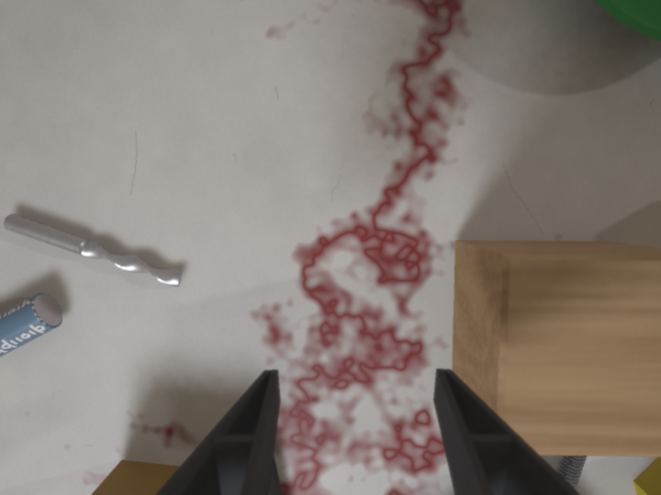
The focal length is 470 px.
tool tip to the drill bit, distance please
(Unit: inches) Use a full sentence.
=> The separation between the fingertips and the drill bit measures 4.6 inches.
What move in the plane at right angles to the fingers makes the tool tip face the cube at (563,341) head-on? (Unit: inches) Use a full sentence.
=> In the wrist camera view, aligning the jaws with the cube at (563,341) takes a move of 2.1 inches right and 0.2 inches up.
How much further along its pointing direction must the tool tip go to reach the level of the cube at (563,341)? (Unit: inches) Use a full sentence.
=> Depth-wise, along the approach, the cube at (563,341) lies in front of the fingers by 0.4 inches.
